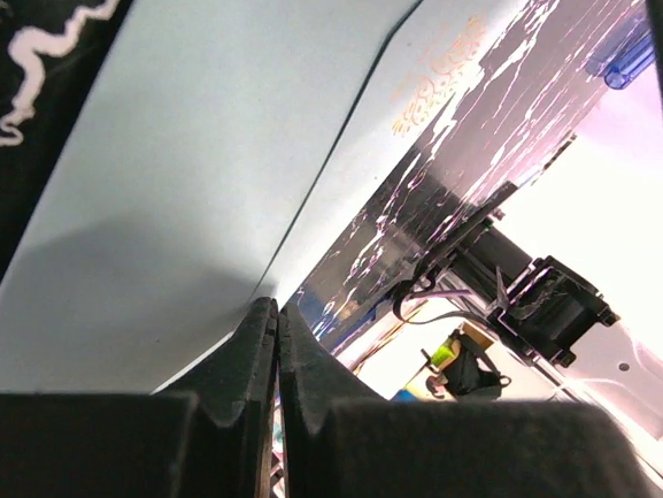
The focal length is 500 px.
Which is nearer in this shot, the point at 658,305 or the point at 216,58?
the point at 216,58

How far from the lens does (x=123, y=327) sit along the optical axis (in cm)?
9.0

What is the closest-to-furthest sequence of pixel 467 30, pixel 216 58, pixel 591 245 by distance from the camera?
pixel 216 58 < pixel 467 30 < pixel 591 245

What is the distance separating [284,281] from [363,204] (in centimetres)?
3.3

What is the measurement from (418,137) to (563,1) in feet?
0.220

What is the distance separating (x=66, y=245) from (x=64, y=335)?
0.073ft

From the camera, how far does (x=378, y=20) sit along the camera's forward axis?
0.267 ft

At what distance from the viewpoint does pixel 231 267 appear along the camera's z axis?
109mm

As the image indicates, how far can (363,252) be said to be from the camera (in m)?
0.213

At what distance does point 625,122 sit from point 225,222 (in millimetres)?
679

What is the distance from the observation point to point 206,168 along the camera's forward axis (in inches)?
2.91

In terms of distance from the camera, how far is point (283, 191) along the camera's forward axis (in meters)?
0.101

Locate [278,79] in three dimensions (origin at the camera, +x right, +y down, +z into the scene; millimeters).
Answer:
(-8, -25, 72)

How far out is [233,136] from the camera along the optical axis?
74 millimetres

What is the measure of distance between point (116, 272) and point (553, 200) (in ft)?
2.459

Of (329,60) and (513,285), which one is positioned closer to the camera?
(329,60)

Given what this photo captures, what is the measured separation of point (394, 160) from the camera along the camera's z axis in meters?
0.140

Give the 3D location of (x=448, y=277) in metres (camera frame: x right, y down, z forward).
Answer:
(0.117, 0.029, 0.519)

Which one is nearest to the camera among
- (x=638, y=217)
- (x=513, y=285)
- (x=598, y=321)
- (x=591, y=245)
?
(x=598, y=321)

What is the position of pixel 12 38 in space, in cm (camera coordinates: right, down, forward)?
(-2.7, -1.8, 3.8)

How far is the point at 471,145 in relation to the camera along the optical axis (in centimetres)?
22.2

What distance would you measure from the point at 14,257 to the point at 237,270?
0.060m

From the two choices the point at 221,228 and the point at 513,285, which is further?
the point at 513,285
